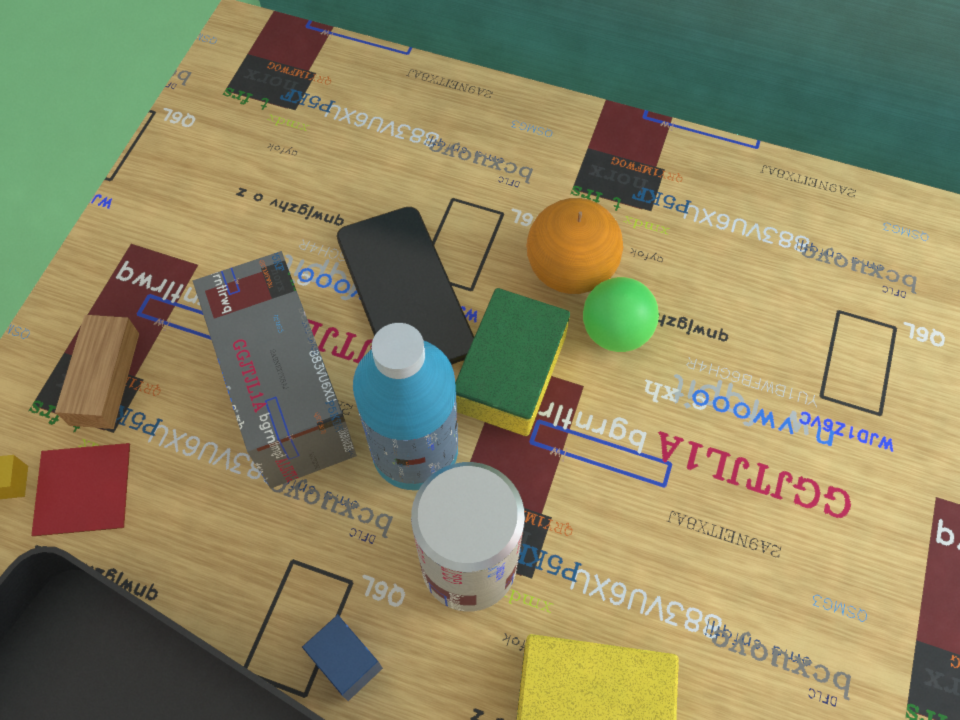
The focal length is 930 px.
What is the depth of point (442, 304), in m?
0.729
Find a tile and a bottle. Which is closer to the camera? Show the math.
Tile: at (81, 489), depth: about 66.7 cm
Bottle: at (407, 406), depth: about 55.6 cm
Comparison: 55.6 < 66.7
Closer to the camera: bottle
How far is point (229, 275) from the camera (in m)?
0.659
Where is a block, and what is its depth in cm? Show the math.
Position in the image: (97, 372)
Edge pixels: (82, 426), (112, 317)
Size in the image = sqrt((112 - 82)^2 + (426 - 317)^2) = 113 px
Physical size: about 8.4 cm
Distance from the camera = focal length * physical size / size in the image = 930 * 8.4 / 113 = 69.1 cm
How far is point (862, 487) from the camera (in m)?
0.672
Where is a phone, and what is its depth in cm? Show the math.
Position in the image: (405, 279)
Edge pixels: (364, 310), (446, 274)
Size in the image = sqrt((446 - 364)^2 + (310 - 274)^2) = 90 px
Physical size: about 7.2 cm
Distance from the camera = focal length * physical size / size in the image = 930 * 7.2 / 90 = 74.4 cm
